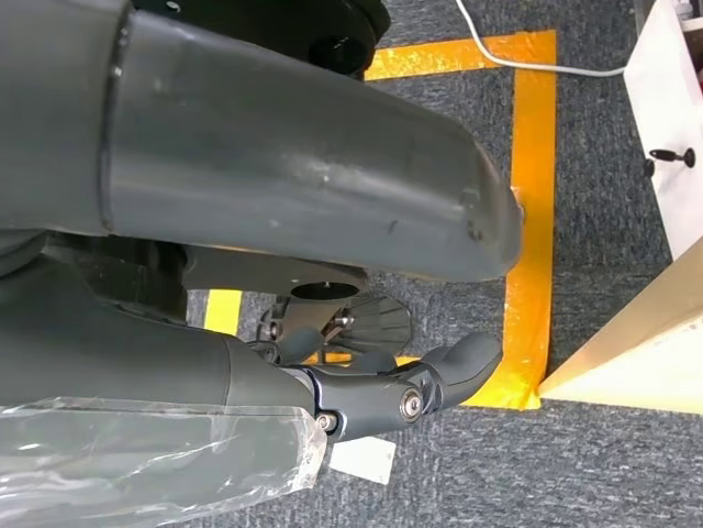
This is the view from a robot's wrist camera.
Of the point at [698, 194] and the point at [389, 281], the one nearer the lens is the point at [698, 194].
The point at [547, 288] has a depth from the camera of 24.8 inches.
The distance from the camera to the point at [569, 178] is 25.9 inches.
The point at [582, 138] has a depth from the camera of 26.3 inches.
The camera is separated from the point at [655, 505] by 20.6 inches.
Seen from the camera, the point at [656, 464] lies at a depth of 21.0 inches.
